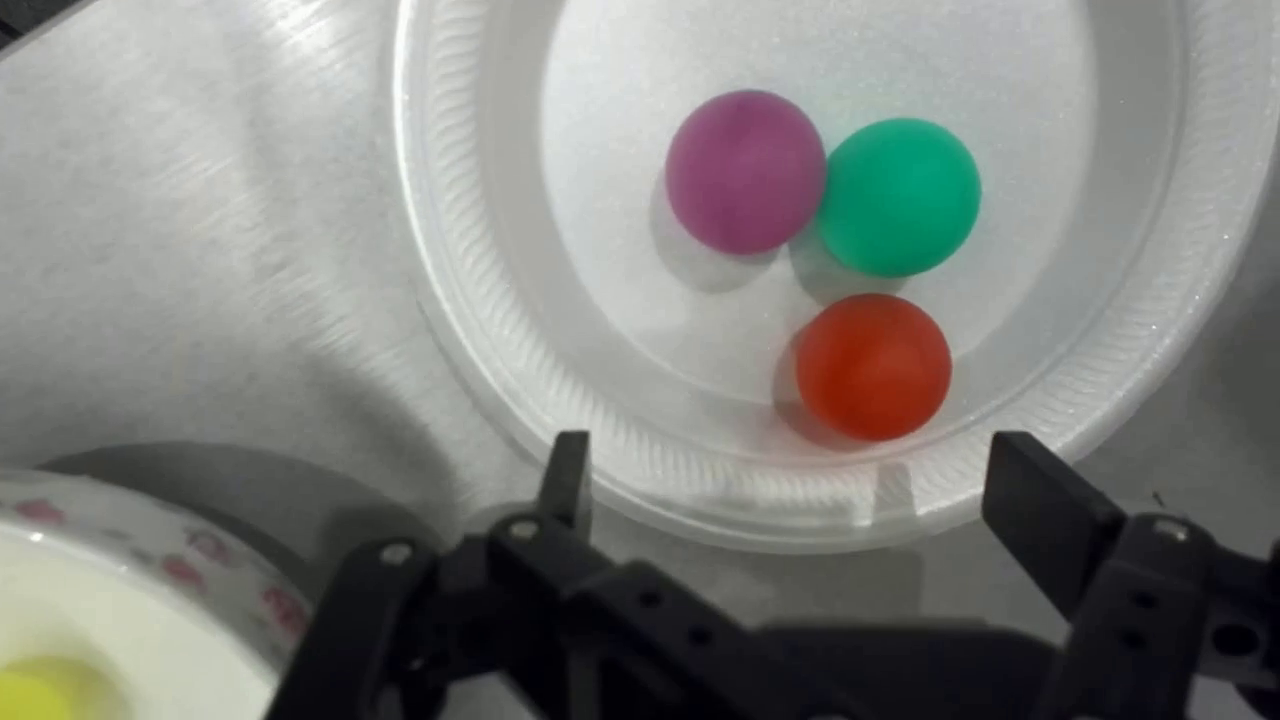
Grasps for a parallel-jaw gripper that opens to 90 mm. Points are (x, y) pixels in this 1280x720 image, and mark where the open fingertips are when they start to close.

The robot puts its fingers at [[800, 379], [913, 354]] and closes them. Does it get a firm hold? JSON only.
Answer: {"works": false, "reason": "too_narrow"}

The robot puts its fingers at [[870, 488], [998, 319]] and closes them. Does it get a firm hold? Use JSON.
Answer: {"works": false, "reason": "slips"}

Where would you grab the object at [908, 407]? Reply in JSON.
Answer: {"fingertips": [[794, 444], [918, 265]]}

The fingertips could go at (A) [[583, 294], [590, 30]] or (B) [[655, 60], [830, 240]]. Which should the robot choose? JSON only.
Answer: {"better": "B", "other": "misses"}

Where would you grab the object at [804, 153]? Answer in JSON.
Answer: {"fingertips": [[729, 51], [729, 284]]}

